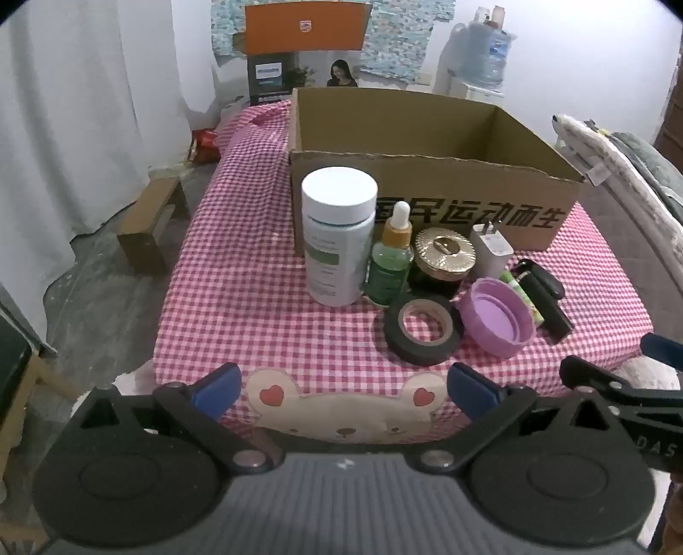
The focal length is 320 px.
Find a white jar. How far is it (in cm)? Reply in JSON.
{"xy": [337, 197], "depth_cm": 19.5}
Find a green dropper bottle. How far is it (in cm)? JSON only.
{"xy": [392, 255], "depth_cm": 23.2}
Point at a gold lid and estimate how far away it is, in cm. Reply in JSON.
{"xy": [444, 255], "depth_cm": 25.9}
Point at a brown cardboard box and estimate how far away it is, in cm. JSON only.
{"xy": [463, 162], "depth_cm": 23.3}
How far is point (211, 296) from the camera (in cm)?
27.0
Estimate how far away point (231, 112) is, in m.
1.418
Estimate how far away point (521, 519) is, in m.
0.037
